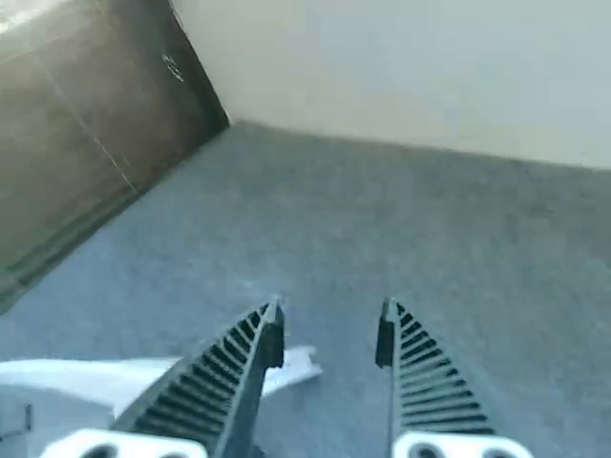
Q1. Compared with the spot at pixel (452, 96), is the spot at pixel (582, 306) farther from the camera? Reply YES or NO.
A1. NO

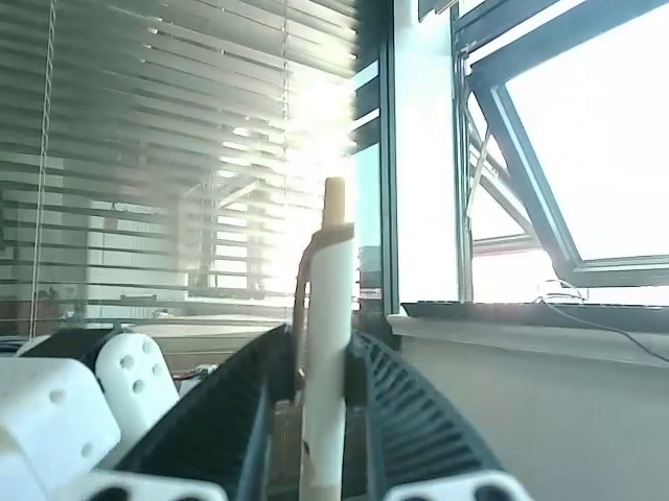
Q2. Compared with the spot at pixel (94, 372), is the spot at pixel (643, 405) farther from the camera? Reply YES or NO.
A2. YES

